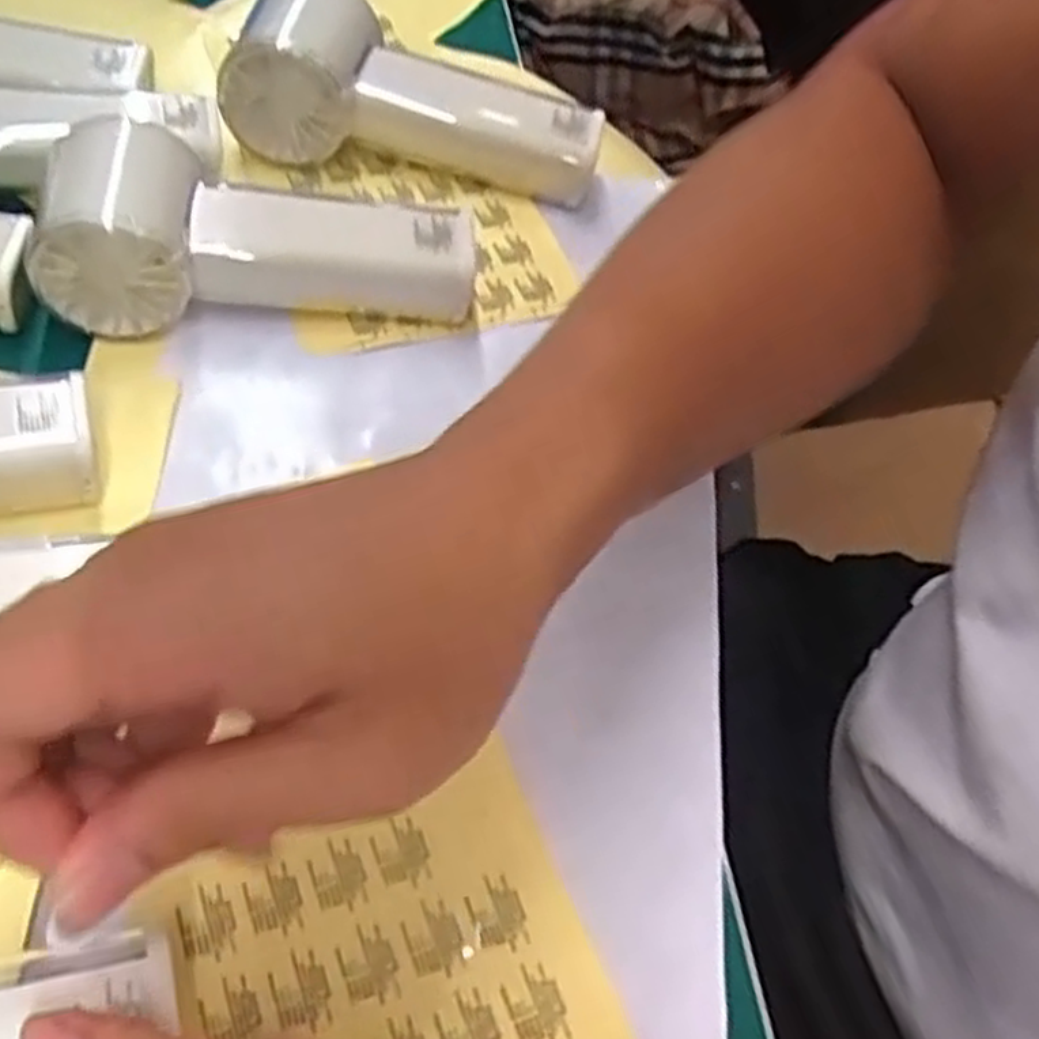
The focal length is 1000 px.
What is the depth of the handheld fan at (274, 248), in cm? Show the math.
Edges: (37, 208), (465, 315)
Physical size ≈ 15.6 cm
Size in the image = √((465 - 37)² + (315 - 208)²) = 441 px
Depth = focal length · physical size / size in the image = 1000 · 15.6 / 441 = 35.4 cm
